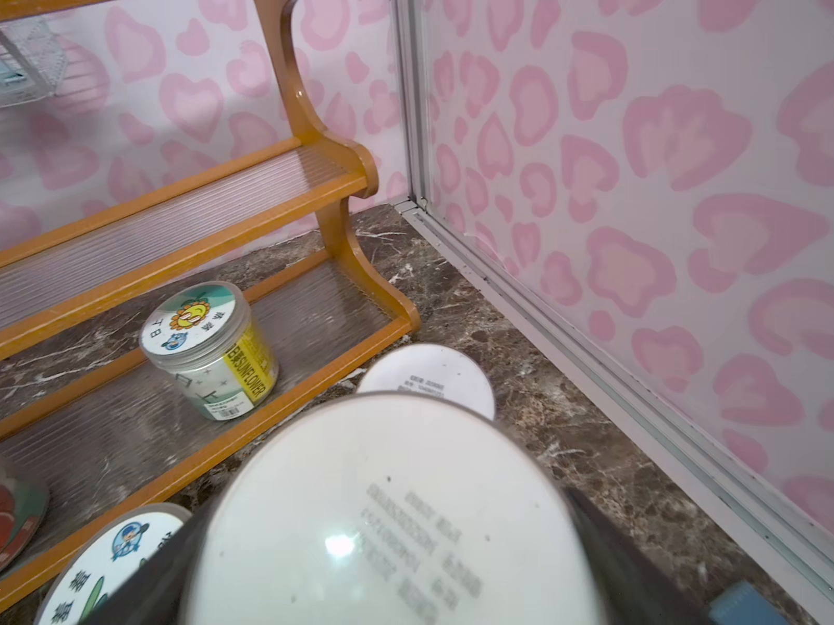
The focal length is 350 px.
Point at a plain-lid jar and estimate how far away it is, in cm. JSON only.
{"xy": [377, 514], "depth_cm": 8.0}
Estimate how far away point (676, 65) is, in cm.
25.1
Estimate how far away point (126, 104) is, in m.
0.43
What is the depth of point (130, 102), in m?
0.43
